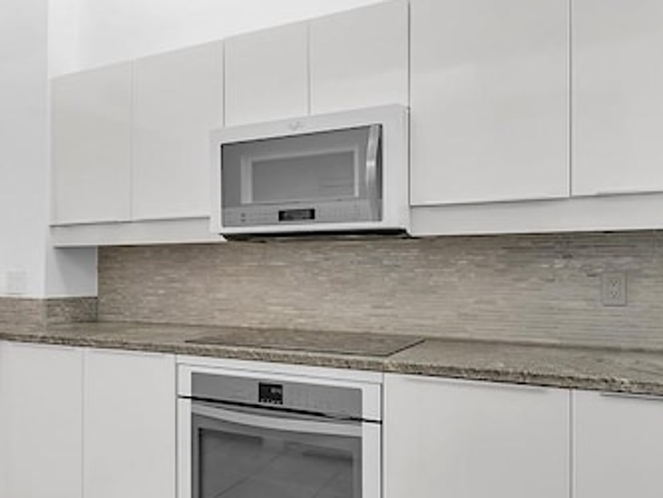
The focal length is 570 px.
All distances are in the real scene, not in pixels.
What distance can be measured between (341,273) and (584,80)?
1.11 metres

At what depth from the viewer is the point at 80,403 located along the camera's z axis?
211 centimetres

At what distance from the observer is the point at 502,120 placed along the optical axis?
1881mm

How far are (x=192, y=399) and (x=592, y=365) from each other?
4.11ft

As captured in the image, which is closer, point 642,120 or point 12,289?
point 642,120

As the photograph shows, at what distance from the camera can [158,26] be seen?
2753mm

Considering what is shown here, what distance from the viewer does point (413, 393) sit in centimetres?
164

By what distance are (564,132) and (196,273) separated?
168 cm

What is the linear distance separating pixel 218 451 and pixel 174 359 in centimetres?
35

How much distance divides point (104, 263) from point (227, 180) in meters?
1.16

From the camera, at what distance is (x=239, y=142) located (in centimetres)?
217

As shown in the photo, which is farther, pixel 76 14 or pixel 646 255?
pixel 76 14

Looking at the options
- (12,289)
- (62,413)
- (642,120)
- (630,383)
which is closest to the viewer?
(630,383)

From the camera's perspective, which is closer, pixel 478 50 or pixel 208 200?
pixel 478 50

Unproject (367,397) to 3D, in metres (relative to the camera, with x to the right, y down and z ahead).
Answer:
(0.10, 0.44, 1.70)

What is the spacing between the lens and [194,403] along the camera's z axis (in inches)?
75.8

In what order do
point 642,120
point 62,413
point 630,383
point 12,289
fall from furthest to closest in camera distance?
1. point 12,289
2. point 62,413
3. point 642,120
4. point 630,383

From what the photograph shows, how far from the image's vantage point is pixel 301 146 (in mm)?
2077

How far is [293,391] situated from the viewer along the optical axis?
1.79 m

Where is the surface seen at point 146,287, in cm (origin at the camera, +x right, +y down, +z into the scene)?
(-95, 20, 281)

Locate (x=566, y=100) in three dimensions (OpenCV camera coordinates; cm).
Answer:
(69, -44, 182)

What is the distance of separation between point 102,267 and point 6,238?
0.49m

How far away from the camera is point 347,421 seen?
1719 millimetres
